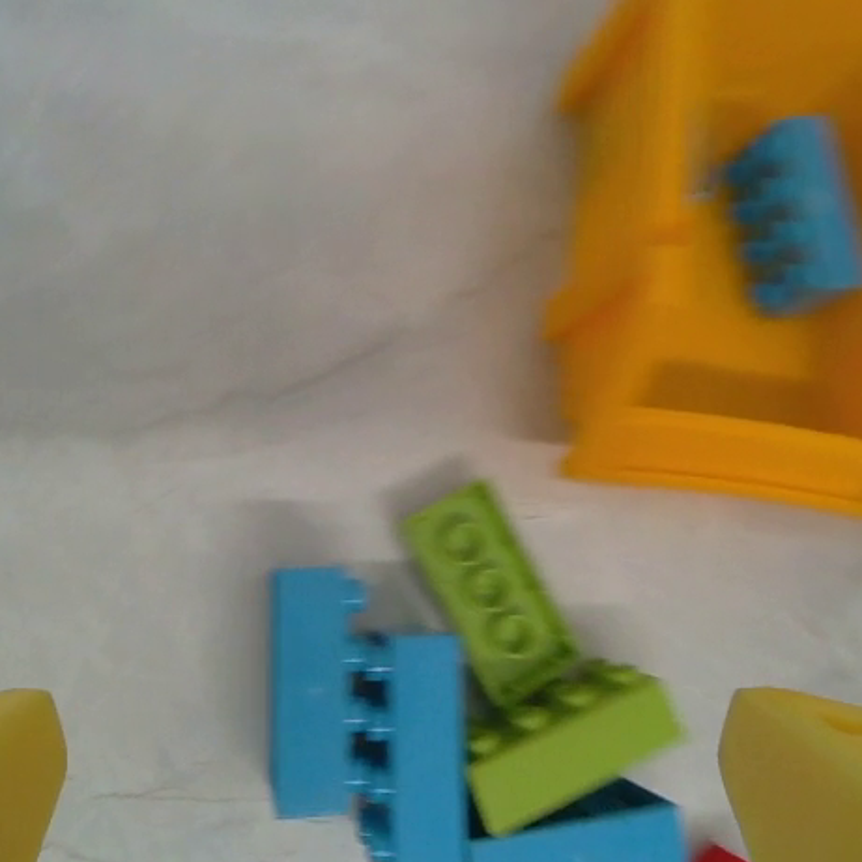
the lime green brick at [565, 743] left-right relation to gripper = right
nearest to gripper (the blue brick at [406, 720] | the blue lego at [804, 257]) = blue brick
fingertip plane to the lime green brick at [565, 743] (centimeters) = 7.8
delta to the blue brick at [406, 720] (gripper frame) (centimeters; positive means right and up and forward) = (0.5, -7.7, 7.5)
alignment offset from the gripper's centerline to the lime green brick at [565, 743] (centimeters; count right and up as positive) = (4.9, -8.9)
